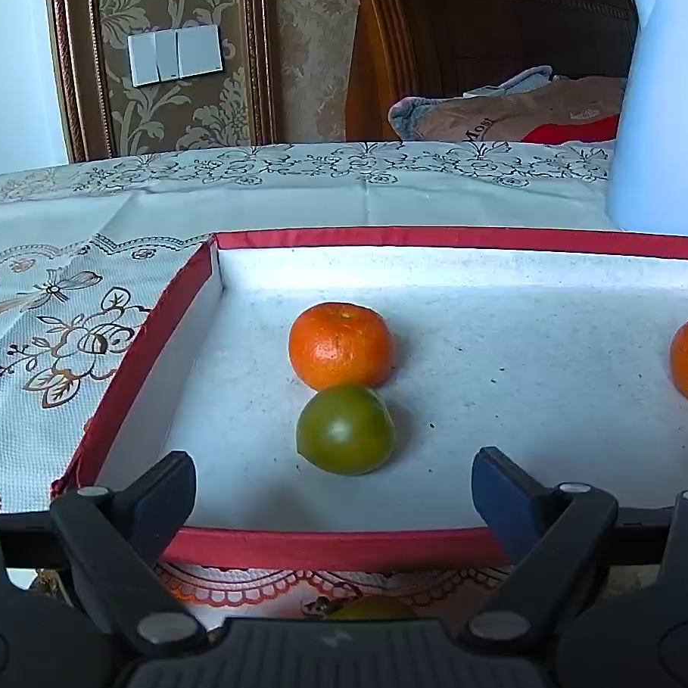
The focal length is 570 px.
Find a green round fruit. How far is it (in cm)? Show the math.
Position in the image: (347, 431)
Opposite edges: (296, 430), (393, 430)
Apparent span = 393 − 296 = 97 px
Actual span ≈ 3.4 cm
Depth = focal length × actual span ÷ apparent span = 570 × 3.4 ÷ 97 = 20.0 cm
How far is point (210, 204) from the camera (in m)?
0.444
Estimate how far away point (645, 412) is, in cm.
21.9
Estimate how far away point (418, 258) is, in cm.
30.9
